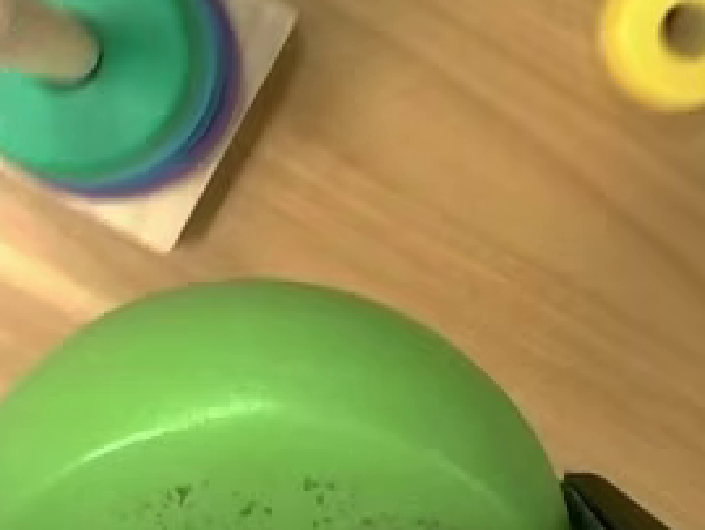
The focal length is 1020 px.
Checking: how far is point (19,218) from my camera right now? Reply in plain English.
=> Point (19,218) sits about 31.8 cm away.
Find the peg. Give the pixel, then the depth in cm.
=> (24,24), 14.5 cm
